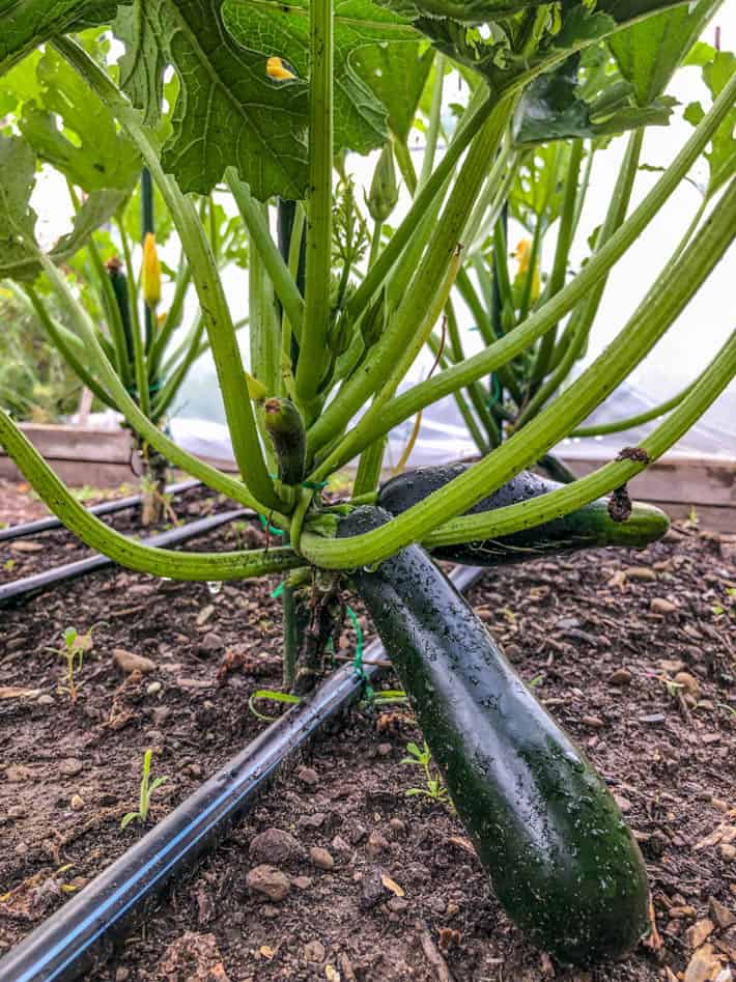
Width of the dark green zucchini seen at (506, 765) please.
6.2 cm.
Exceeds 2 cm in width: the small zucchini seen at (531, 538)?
Yes.
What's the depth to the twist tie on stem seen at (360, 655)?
67.1 cm.
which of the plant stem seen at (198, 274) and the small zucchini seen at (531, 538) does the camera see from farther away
The small zucchini.
